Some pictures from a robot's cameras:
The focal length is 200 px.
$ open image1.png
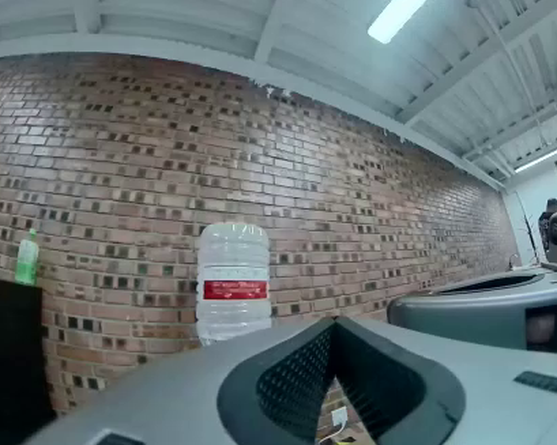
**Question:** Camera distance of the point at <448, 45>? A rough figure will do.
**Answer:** About 0.99 m.

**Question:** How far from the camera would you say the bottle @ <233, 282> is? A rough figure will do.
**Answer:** About 0.62 m.

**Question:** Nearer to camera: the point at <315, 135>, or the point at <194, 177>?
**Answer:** The point at <194, 177>.

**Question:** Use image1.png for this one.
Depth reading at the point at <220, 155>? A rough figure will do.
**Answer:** About 1.13 m.

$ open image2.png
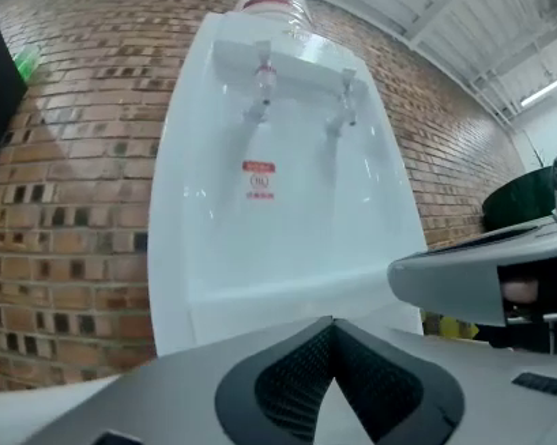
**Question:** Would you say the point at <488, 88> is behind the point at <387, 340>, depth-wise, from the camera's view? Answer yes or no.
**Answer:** Yes.

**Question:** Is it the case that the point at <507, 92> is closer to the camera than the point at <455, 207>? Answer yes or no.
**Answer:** No.

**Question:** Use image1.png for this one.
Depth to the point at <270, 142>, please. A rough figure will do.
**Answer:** About 1.28 m.

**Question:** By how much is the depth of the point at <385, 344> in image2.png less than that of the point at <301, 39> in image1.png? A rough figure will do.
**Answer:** 1.22 m.

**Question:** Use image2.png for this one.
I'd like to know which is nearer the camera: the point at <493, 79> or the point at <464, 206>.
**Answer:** The point at <464, 206>.

